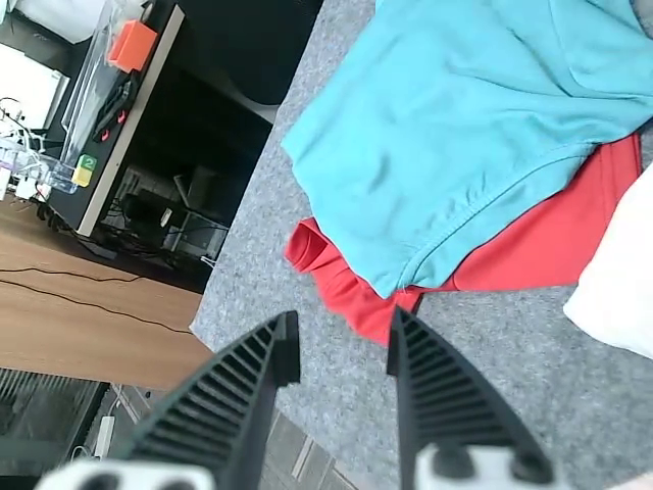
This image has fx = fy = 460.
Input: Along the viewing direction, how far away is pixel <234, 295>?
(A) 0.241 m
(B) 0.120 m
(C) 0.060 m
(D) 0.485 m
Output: D
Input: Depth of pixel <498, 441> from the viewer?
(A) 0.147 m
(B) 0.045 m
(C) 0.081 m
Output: C
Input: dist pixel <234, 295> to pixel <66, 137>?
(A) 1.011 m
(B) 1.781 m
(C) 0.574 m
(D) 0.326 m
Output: A
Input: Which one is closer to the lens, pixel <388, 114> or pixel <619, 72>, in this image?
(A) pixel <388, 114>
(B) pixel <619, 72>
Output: B
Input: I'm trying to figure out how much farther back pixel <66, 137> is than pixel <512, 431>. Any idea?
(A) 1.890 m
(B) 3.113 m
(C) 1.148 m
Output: C
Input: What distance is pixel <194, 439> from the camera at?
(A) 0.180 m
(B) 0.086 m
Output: B
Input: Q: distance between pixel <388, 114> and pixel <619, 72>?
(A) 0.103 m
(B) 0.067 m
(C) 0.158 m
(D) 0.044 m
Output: C
